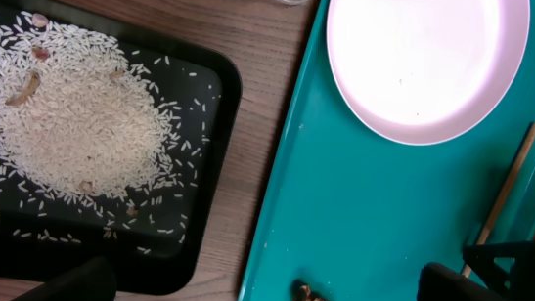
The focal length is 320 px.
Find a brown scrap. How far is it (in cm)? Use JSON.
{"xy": [18, 99], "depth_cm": 22.2}
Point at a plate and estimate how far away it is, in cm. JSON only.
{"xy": [426, 42], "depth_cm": 27.8}
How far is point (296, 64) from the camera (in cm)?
26.4
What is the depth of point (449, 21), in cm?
27.8
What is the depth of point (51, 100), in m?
0.23
